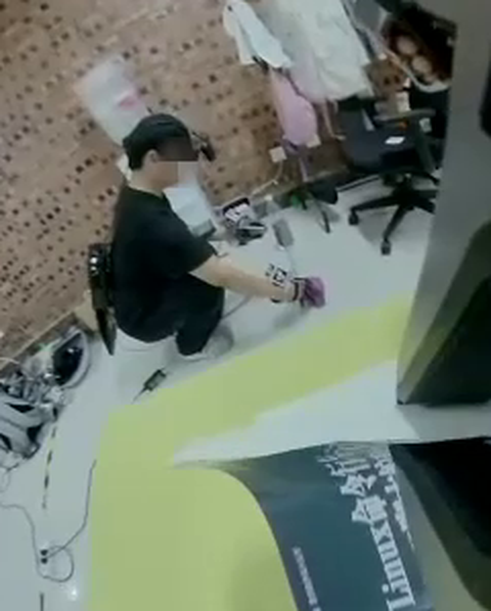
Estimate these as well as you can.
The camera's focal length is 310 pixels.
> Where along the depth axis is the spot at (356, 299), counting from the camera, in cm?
147 centimeters.
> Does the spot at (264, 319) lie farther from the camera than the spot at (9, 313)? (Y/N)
N.
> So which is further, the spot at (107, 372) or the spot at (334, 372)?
The spot at (107, 372).
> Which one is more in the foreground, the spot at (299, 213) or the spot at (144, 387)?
The spot at (144, 387).
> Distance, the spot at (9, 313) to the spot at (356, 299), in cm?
283 centimeters.
